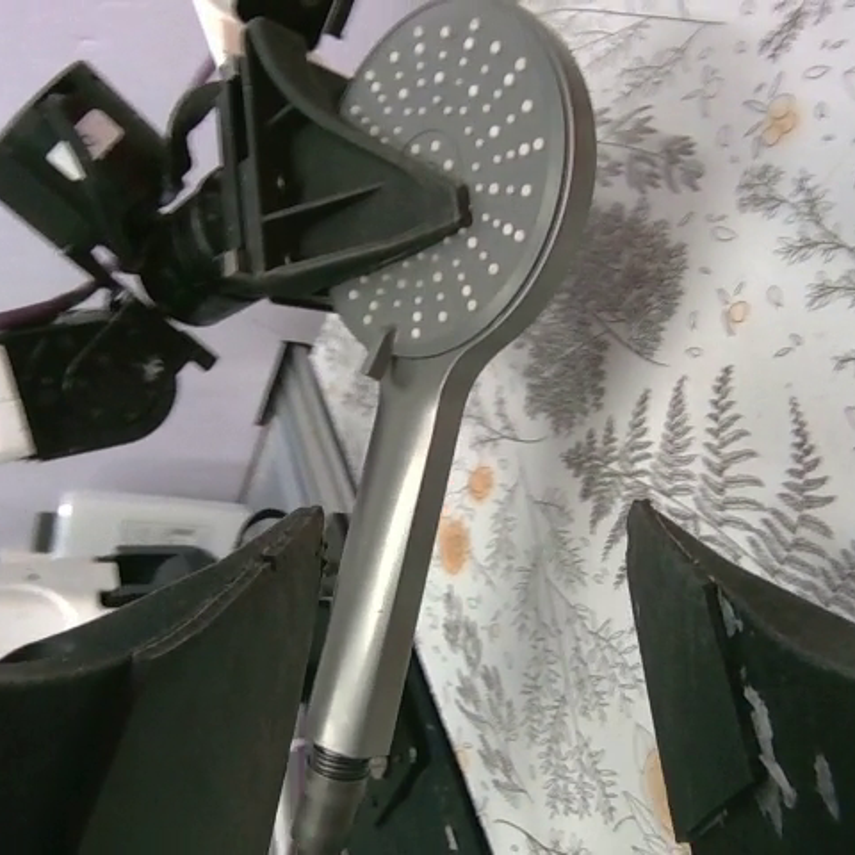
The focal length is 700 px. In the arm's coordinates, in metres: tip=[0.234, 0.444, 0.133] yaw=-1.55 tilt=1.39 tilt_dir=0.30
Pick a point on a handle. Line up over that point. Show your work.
Handle: pixel (389, 542)
Spot straight below the gripper: (799, 575)
Offset right in the image ≈ -0.085 m
Offset up in the image ≈ 0.014 m
Image right, in the arm's axes = (cos(yaw), sin(yaw)) = (cos(-1.55), sin(-1.55)) = (0.021, -1.000)
Image up, in the arm's axes = (-sin(yaw), cos(yaw)) = (1.000, 0.021)
Move = offset right × image right + offset up × image up = -0.085 × (0.021, -1.000) + 0.014 × (1.000, 0.021) = (0.012, 0.085) m
Goal = tip + move = (0.234, 0.444) + (0.012, 0.085) = (0.246, 0.529) m
Distance to move = √(0.012² + 0.085²) = 0.086 m
Already lined up (within 0.02 m)? 0.086 ≥ 0.02, so no
